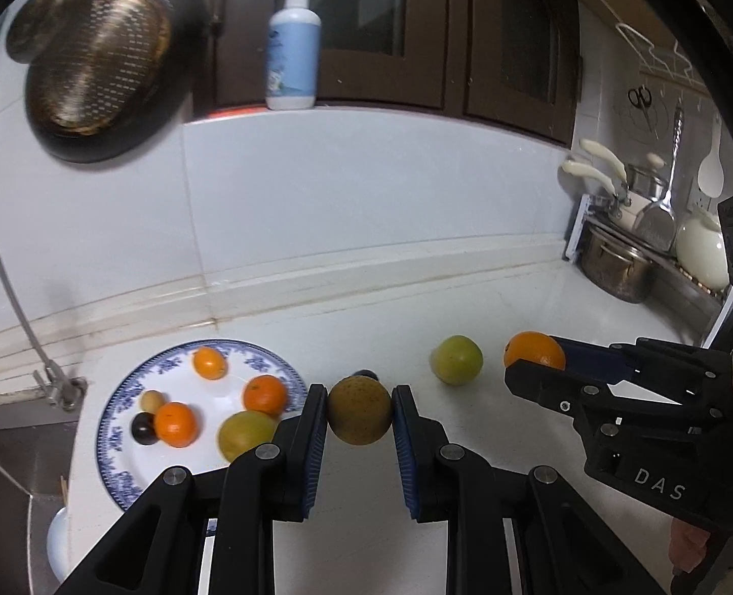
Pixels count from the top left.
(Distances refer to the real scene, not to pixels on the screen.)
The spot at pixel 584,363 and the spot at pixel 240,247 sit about 36.4 cm from each other.
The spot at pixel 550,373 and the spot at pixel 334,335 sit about 27.5 cm from each other.
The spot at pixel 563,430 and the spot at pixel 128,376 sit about 46.9 cm from each other.
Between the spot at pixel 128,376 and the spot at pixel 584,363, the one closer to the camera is the spot at pixel 584,363.
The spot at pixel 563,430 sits 25.5 cm from the camera.
